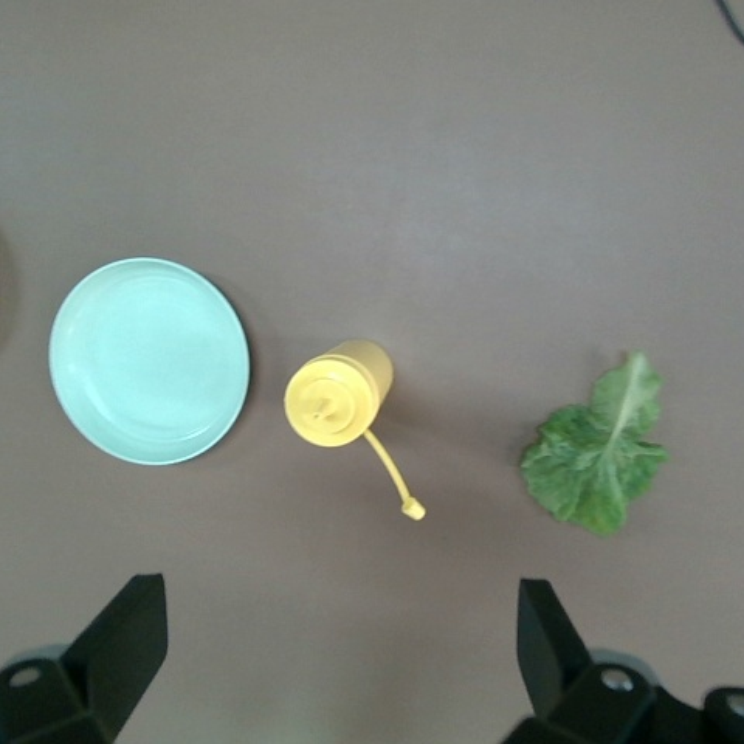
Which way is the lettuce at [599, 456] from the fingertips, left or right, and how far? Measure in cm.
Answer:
20.6 centimetres right
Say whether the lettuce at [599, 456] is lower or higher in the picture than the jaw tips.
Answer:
higher
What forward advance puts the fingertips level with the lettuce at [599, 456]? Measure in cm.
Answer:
37.4 centimetres
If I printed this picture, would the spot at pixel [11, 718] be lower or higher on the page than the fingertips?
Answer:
lower
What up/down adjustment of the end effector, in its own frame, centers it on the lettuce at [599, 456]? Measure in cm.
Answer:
5.9 centimetres down
